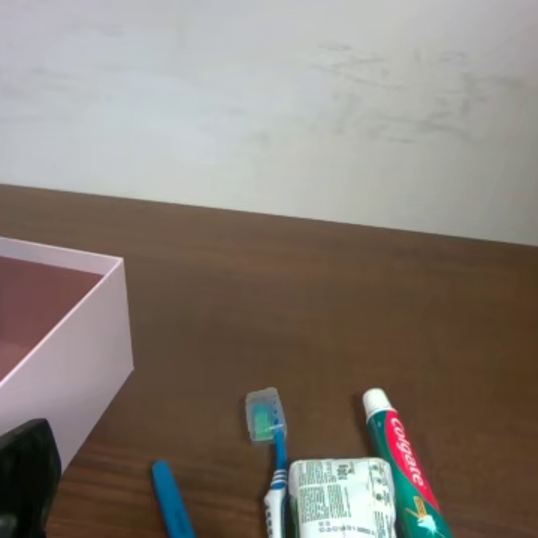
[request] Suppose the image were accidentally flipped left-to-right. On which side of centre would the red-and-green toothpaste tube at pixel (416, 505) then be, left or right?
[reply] Left.
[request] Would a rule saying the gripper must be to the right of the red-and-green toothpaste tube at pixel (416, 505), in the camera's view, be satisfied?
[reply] No.
